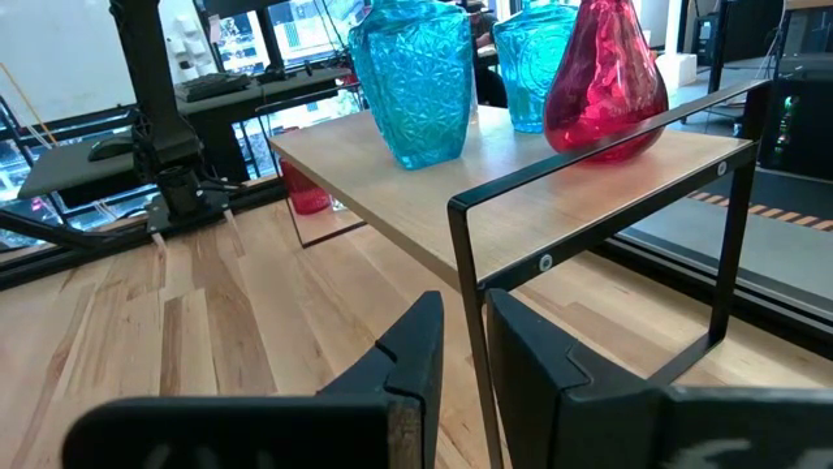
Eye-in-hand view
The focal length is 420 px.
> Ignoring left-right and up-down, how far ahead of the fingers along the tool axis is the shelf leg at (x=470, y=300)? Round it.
~5 centimetres
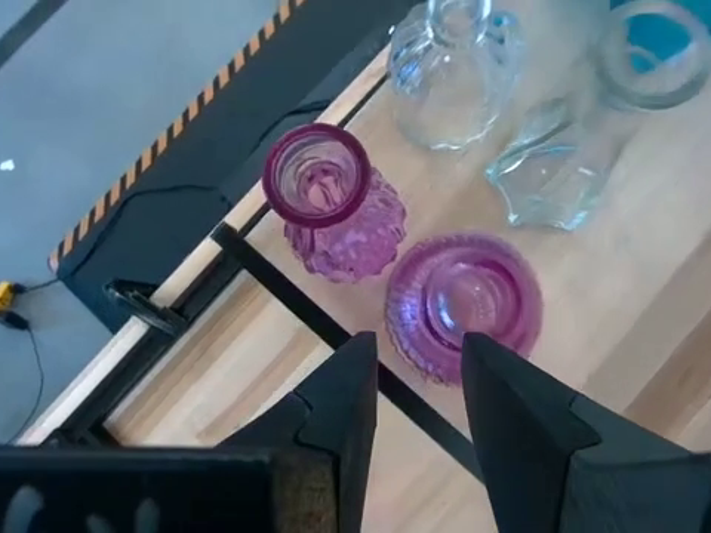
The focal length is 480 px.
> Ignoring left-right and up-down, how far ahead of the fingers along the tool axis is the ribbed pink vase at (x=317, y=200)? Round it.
~7 centimetres
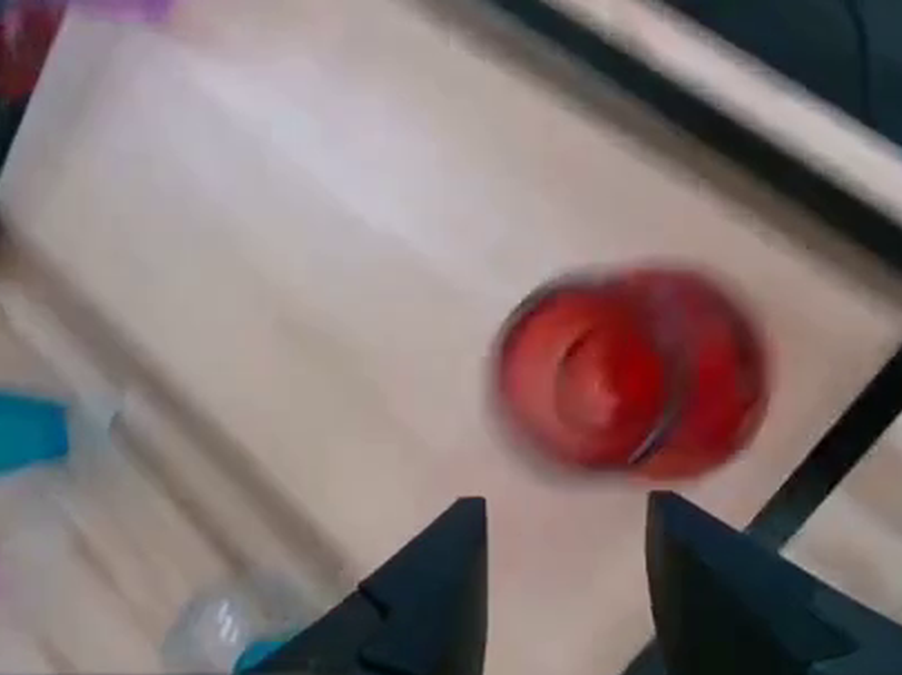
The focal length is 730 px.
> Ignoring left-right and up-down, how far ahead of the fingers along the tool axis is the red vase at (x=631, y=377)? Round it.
~6 centimetres
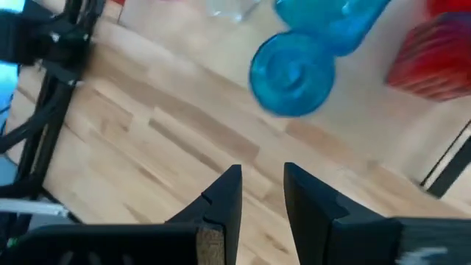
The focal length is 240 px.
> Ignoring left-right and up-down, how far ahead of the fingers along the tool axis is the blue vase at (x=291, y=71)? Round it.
~6 centimetres
